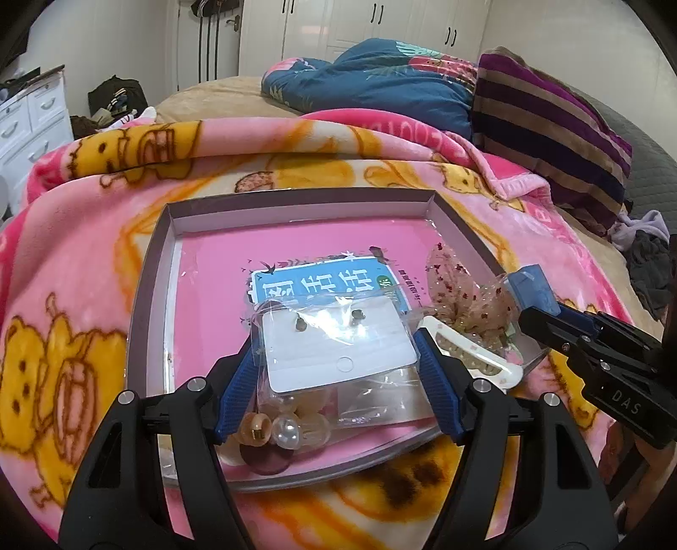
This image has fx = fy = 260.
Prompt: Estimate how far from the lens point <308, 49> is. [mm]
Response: It's 1715 mm away.

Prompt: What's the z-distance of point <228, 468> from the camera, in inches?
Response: Approximately 4.2 in.

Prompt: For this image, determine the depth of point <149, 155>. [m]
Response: Maybe 0.249 m.

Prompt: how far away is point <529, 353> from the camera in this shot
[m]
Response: Maybe 0.182 m.

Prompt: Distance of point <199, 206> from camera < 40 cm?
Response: Yep

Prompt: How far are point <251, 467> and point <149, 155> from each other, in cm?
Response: approx 35.4 cm

